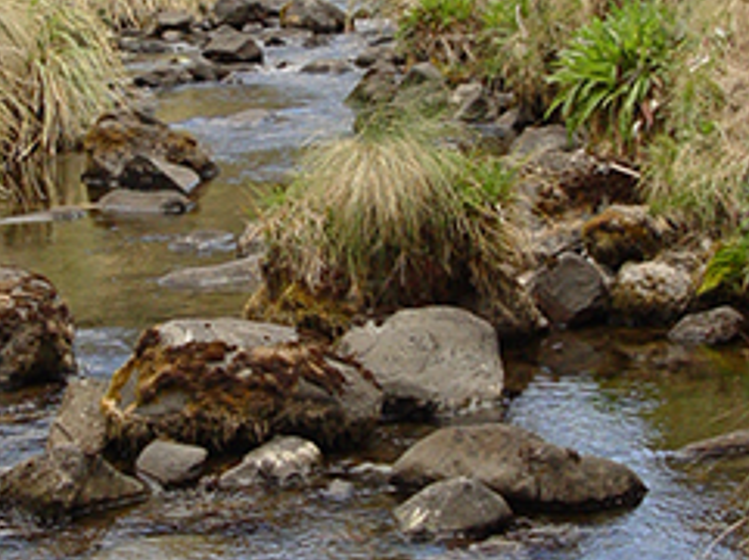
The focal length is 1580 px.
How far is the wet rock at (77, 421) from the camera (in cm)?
534.4
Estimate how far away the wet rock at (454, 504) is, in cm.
462.5
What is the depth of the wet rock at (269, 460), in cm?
510.5
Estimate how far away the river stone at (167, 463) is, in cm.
510.5
